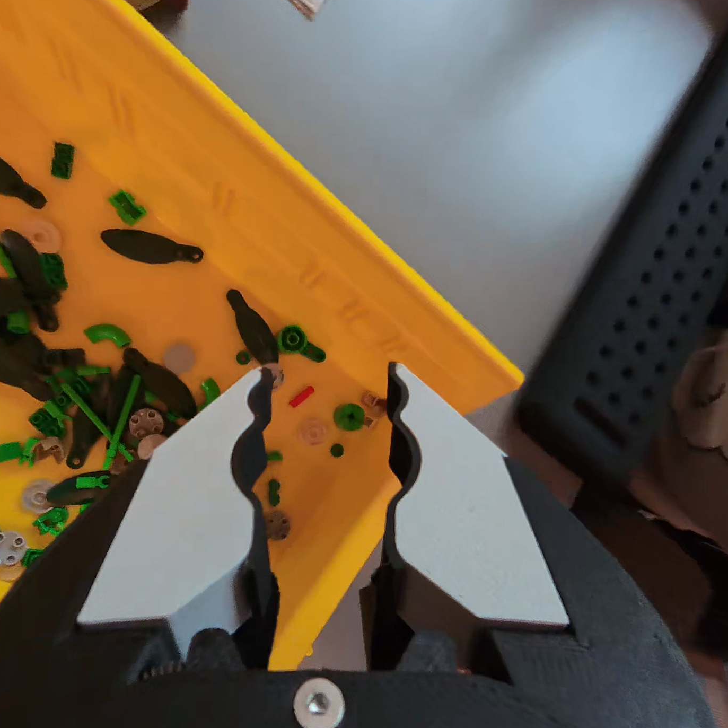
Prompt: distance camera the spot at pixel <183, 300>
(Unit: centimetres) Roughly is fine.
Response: 22 centimetres

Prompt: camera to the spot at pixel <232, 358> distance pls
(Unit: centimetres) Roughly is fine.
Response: 23 centimetres

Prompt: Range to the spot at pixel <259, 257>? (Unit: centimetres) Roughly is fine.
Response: 20 centimetres

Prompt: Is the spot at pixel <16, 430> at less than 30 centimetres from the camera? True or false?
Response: true

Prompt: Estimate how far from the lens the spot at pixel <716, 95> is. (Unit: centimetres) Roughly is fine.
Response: 36 centimetres

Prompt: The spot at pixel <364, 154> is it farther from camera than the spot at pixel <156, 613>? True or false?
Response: true

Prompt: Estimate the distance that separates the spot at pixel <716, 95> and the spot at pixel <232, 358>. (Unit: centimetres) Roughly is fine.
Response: 41 centimetres

